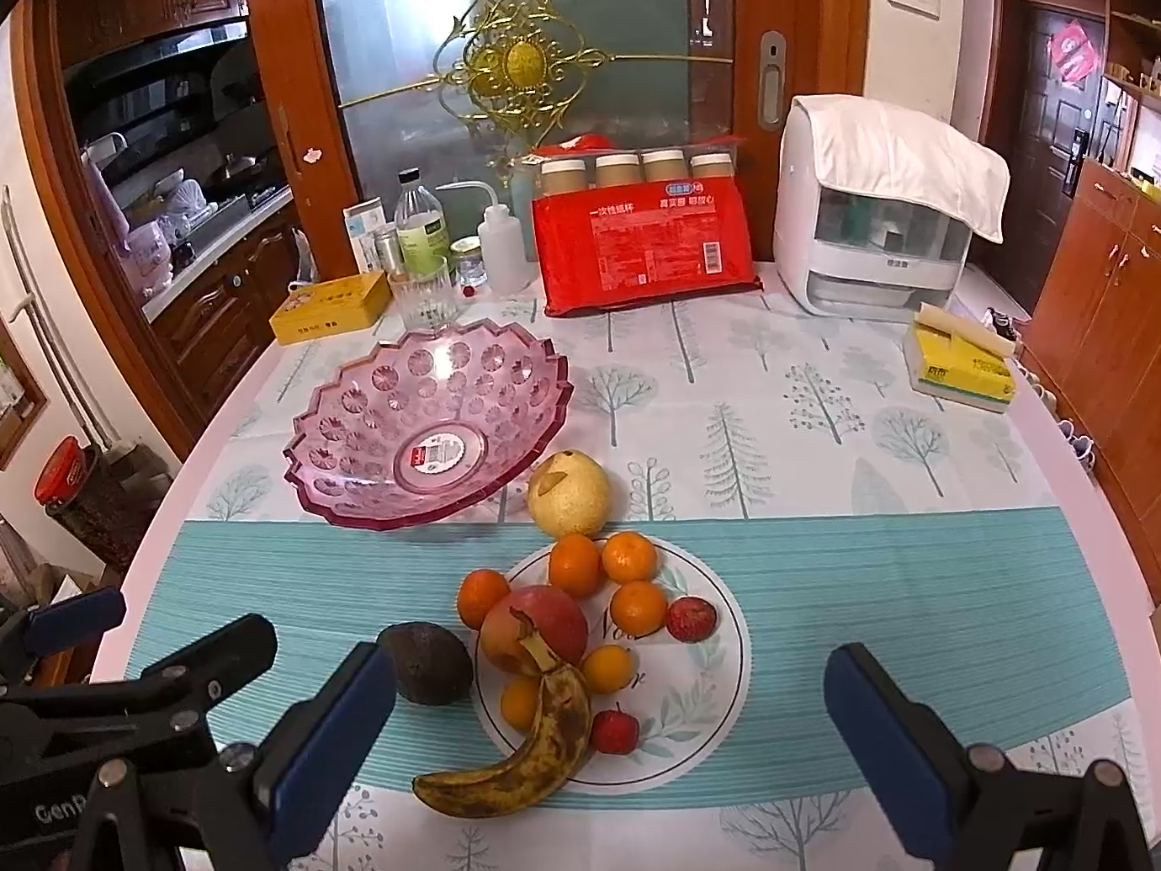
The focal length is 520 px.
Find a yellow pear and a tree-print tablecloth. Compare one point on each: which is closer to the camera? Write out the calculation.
Yellow pear: pixel (569, 495), depth ≈ 38.2 cm
Tree-print tablecloth: pixel (777, 440), depth ≈ 48.4 cm
Comparison: 38.2 < 48.4
Closer: yellow pear
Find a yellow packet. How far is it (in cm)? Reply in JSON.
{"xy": [958, 364], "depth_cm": 48.3}
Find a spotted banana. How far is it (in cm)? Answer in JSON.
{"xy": [525, 751], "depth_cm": 28.2}
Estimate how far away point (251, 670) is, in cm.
11.9
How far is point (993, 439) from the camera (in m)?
0.474
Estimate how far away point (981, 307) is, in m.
1.888
